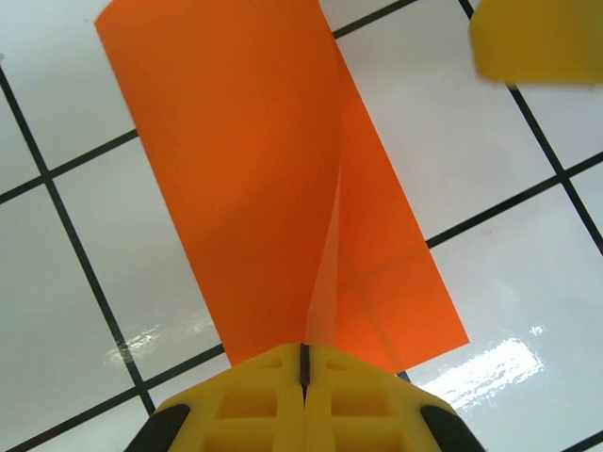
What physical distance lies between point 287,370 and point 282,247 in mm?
85

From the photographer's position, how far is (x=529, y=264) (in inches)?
6.12

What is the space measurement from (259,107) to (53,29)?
0.330 ft

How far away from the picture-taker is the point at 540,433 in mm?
150

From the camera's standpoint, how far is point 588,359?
0.15 m

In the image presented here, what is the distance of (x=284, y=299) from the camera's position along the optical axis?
0.512 feet

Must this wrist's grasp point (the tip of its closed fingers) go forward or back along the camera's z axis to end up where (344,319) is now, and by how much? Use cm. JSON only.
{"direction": "forward", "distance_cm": 6.1}

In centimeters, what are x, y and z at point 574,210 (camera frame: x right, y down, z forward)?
(11.7, -0.8, 15.7)

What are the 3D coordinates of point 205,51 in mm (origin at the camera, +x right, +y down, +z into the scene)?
(-42, -78, 164)

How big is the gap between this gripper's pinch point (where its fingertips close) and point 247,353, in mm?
68

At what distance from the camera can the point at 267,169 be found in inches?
6.30

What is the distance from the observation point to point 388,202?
0.16 m

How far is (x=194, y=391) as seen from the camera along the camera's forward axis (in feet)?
0.22

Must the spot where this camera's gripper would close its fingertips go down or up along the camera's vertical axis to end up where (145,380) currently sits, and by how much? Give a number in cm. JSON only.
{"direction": "down", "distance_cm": 3.0}

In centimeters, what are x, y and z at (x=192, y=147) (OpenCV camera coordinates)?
(-4.6, -3.5, 16.1)

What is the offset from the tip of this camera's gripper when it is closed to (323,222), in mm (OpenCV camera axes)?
(9, -37, 64)

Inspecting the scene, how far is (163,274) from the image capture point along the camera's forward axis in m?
0.16

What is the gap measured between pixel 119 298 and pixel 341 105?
126mm

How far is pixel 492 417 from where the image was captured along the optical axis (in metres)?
0.15

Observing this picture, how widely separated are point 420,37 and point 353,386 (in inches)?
6.06

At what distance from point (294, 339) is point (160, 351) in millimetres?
56

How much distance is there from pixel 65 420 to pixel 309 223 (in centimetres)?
13.1
